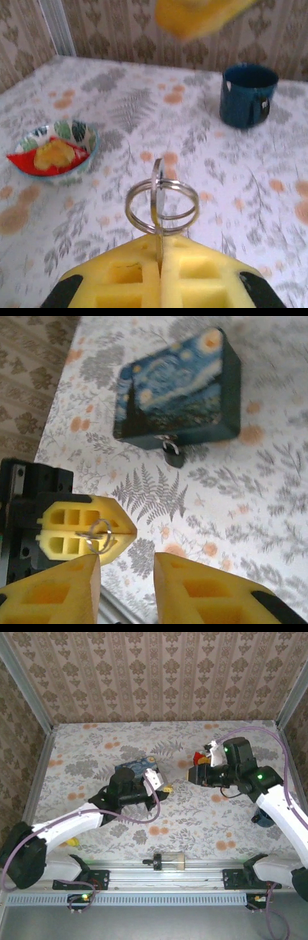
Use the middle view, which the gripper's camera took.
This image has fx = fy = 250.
From the tips of the fingers, how far forward along the approach axis is the blue box at (176, 390)?
Answer:
Approximately 27.5 centimetres.
Does the direction the gripper faces take it within 5 centimetres of the blue box at (176, 390)?
Answer:
Nope.
In the left-right direction, how far is the padlock at (172, 452) from the fingers?
Answer:
7.3 centimetres right to line up with the padlock at (172, 452).
Project the fingertip-to-padlock at (172, 452) vector onto the approach axis: how long is it?
Answer:
27.8 centimetres more.
